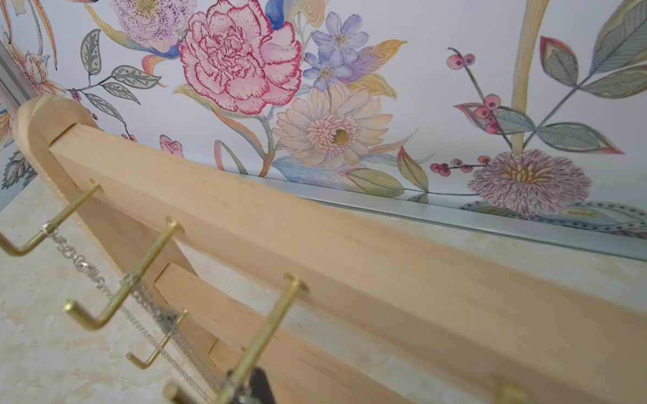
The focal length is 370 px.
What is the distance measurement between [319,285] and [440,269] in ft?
0.080

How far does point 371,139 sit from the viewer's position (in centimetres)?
41.0

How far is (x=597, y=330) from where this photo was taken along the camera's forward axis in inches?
2.77

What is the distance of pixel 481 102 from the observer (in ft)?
1.148

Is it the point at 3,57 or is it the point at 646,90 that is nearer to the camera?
the point at 646,90

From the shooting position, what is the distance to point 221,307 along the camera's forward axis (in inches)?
6.77

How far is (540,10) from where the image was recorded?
29.1 cm

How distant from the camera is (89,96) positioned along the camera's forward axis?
50.6 cm

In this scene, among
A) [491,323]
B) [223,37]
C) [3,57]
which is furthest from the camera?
[3,57]

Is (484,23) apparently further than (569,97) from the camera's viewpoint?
No

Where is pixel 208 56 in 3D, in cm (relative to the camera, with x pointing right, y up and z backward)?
(-13.1, 15.4, -39.1)

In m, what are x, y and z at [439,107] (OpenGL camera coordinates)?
(0.100, 0.082, -0.364)

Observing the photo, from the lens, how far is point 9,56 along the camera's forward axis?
49.5 centimetres

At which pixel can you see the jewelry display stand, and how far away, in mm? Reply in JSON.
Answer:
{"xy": [355, 281], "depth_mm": 79}

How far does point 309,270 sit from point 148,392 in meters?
0.329

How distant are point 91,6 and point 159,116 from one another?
0.152 metres

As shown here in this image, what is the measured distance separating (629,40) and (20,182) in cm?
81.0

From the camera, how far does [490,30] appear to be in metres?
0.307
